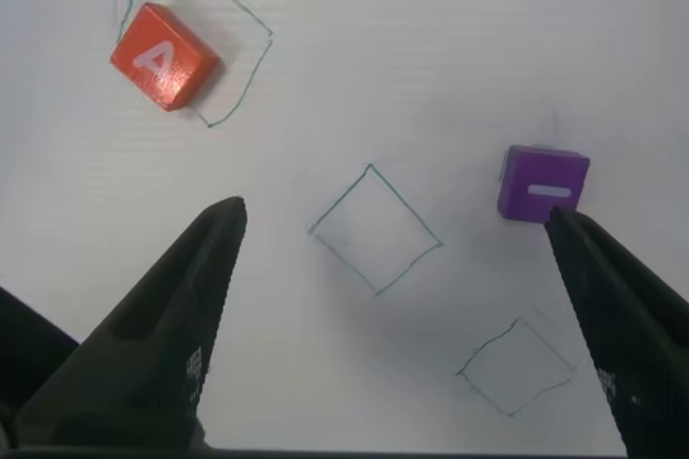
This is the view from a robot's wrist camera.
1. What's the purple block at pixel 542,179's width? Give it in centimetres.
3cm
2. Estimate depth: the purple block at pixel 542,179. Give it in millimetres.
170mm
